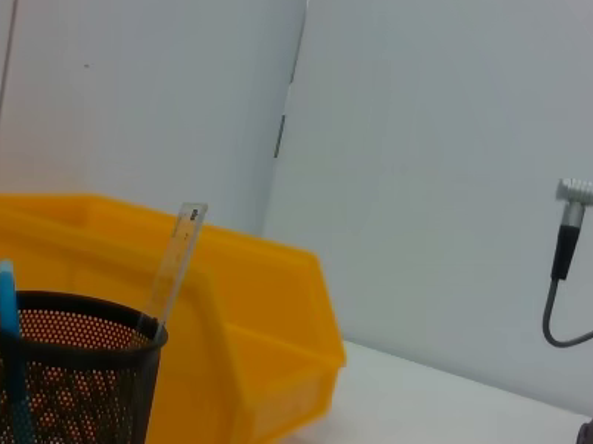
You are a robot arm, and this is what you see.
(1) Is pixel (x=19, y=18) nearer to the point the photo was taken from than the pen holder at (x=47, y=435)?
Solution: no
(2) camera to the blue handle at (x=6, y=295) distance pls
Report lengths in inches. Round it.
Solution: 13
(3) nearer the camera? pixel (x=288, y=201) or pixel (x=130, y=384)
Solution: pixel (x=130, y=384)
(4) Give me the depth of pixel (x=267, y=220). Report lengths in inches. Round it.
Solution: 36
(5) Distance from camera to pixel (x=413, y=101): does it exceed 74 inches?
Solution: no
